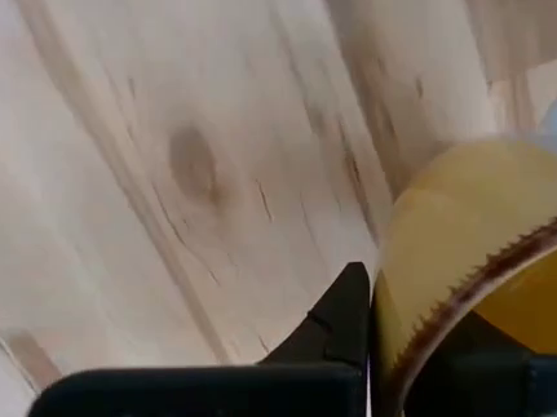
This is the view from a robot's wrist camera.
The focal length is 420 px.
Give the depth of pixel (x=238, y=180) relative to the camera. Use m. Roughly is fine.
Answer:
0.16
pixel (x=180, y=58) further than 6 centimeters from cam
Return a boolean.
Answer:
true
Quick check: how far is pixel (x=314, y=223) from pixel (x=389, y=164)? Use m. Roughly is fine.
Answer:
0.04
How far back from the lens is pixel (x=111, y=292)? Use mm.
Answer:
184
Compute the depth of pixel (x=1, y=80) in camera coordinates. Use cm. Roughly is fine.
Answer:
16
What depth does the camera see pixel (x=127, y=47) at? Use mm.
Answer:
153
